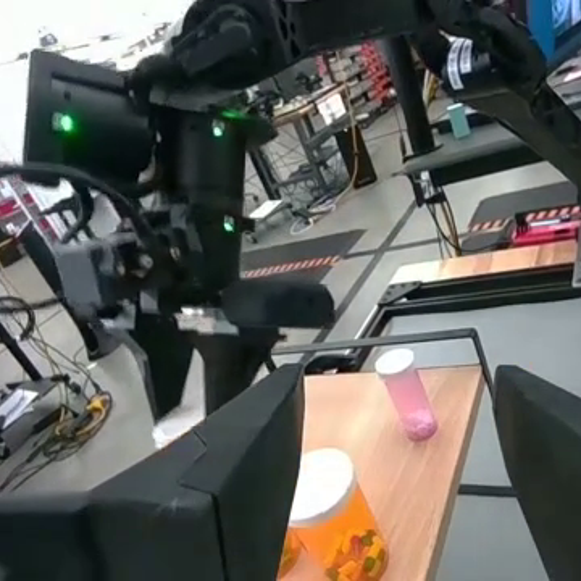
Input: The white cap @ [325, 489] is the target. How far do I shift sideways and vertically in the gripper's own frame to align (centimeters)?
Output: Move 2.5 centimeters to the left and 12.5 centimeters down.
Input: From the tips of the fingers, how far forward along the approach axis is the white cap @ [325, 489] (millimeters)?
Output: 115 millimeters more.
